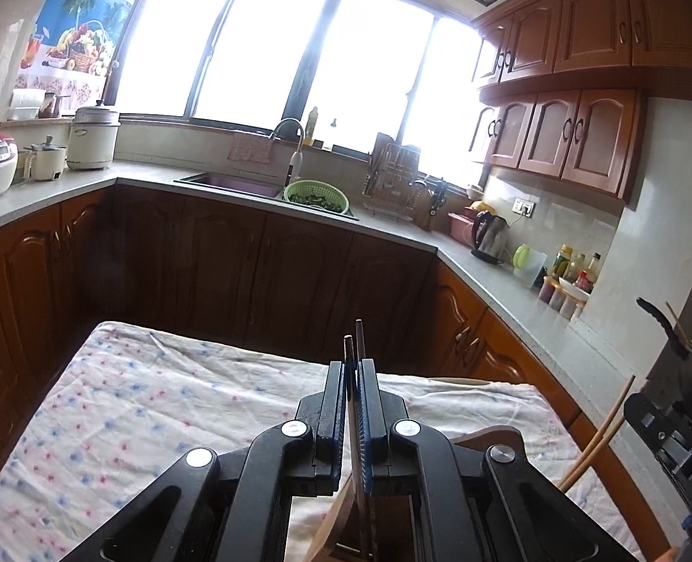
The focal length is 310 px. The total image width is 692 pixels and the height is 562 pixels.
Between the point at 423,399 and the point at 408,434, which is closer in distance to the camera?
the point at 408,434

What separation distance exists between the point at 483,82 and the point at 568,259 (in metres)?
1.06

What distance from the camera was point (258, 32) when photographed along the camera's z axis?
1421 mm

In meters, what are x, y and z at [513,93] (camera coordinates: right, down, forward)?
(0.852, -0.967, 1.196)

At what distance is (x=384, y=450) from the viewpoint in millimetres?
77

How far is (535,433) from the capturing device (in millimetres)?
397

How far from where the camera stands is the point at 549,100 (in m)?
0.97

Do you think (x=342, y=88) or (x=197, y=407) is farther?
(x=342, y=88)

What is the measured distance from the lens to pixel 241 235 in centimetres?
117.6

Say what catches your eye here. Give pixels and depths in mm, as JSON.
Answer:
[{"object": "dotted white cloth", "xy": [137, 413], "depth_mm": 256}]

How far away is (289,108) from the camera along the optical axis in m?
1.64

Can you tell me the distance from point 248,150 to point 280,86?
0.49 m

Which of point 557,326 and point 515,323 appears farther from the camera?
point 557,326

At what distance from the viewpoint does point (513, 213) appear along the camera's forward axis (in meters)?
1.58

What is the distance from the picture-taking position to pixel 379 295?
1.33 metres

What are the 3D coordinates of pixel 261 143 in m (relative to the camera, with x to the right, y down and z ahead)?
(-0.459, -0.752, 1.524)

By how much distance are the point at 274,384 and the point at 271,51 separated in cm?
195.5

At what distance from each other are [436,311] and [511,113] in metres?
1.11
